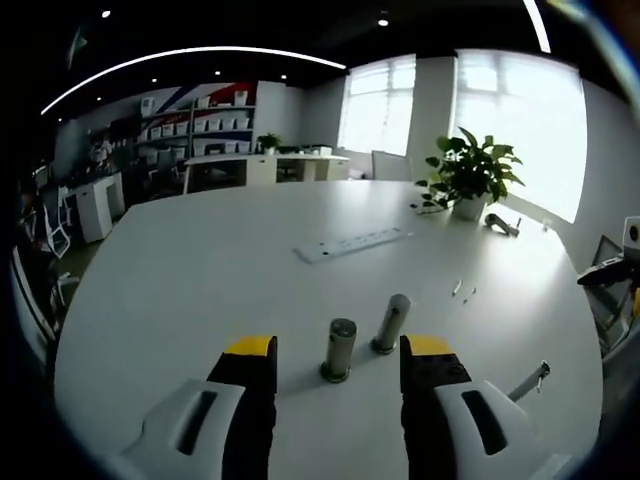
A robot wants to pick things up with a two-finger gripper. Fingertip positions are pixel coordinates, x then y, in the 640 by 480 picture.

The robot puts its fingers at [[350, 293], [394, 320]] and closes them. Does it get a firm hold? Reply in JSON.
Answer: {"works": false, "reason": "finger_hits_object"}

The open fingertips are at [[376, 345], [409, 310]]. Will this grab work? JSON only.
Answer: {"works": true}

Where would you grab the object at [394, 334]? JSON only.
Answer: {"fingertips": [[369, 307], [416, 341]]}

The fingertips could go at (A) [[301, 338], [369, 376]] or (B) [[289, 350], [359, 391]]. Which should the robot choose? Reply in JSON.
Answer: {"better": "A", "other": "slips"}

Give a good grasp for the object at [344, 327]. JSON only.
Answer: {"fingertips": [[307, 348], [370, 351]]}

